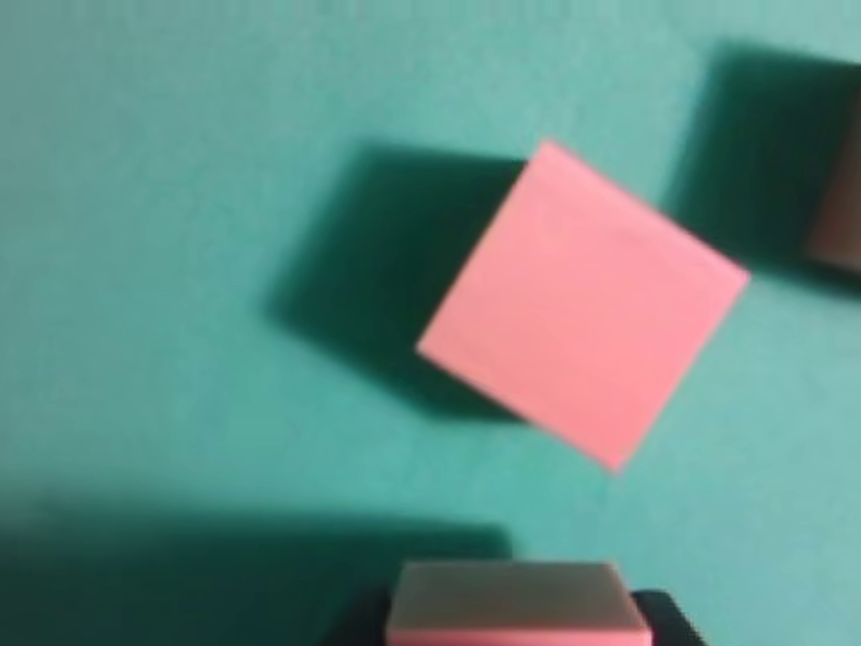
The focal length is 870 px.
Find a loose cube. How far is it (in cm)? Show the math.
Pixel: (586, 301)
Endpoints: (478, 242), (682, 378)
Size in the image = sqrt((682 - 478)**2 + (378 - 242)**2) = 245 px
True size ~ 3.1 cm
Depth = focal length * true size / size in the image = 870 * 3.1 / 245 = 11.0 cm
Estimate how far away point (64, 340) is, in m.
0.137
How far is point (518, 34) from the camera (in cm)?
13.3
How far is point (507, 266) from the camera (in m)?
0.109
